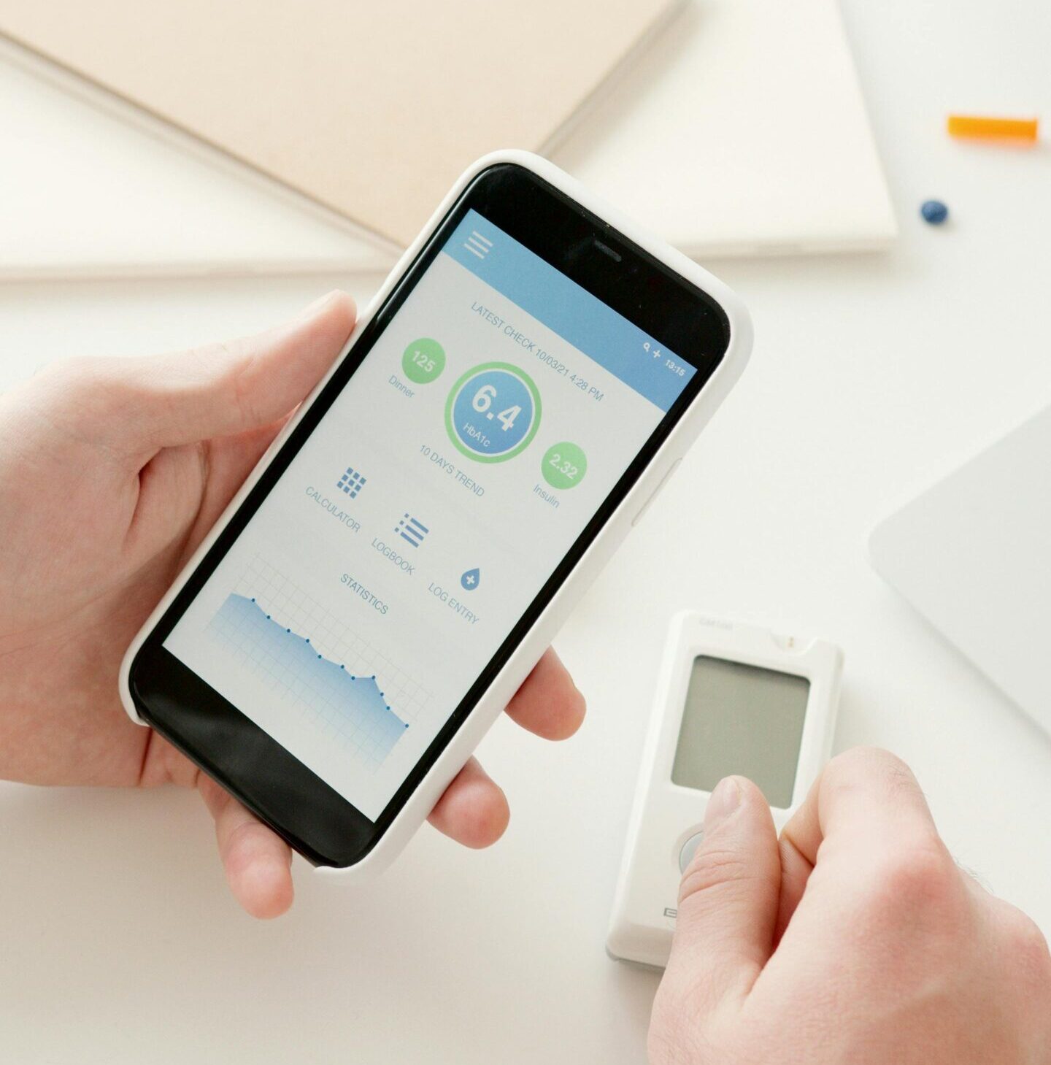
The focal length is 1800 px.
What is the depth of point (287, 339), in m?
0.369
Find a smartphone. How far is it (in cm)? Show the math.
Position in the image: (436, 508)
Edge pixels: (239, 796), (633, 226)
Apparent span = sqrt((633 - 239)^2 + (796 - 226)^2) = 693 px
Actual span ≈ 14.2 cm
Distance = focal length * actual span / apparent span = 1800 * 14.2 / 693 = 36.9 cm
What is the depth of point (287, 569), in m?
0.375
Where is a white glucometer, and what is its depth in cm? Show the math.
Position in the image: (711, 742)
Edge pixels: (612, 953), (782, 637)
Apparent span = sqrt((782 - 612)^2 + (953 - 637)^2) = 359 px
Actual span ≈ 7.8 cm
Distance = focal length * actual span / apparent span = 1800 * 7.8 / 359 = 39.1 cm
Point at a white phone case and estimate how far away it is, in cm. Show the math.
Position in the image: (594, 549)
Edge pixels: (322, 874), (653, 240)
Apparent span = sqrt((653 - 322)^2 + (874 - 240)^2) = 715 px
Actual span ≈ 14.4 cm
Distance = focal length * actual span / apparent span = 1800 * 14.4 / 715 = 36.3 cm
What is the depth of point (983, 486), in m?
0.417
